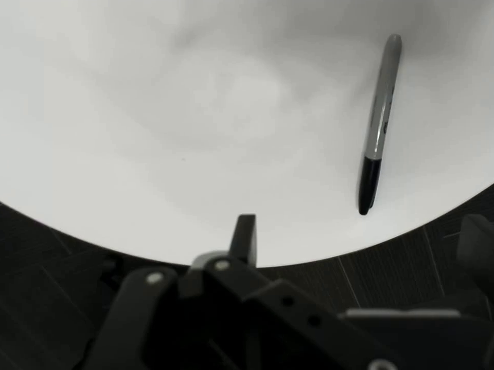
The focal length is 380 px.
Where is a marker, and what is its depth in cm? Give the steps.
Position in the image: (380, 126)
Opposite edges: (361, 215), (394, 34)
Apparent span = sqrt((394 - 361)^2 + (215 - 34)^2) = 184 px
Physical span ≈ 13.6 cm
Distance from the camera = focal length * physical span / apparent span = 380 * 13.6 / 184 = 28.1 cm
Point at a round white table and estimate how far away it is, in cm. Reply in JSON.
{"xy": [134, 154], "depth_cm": 29.6}
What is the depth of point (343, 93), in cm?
26.9
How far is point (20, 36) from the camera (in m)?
0.258
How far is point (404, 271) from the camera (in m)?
1.234
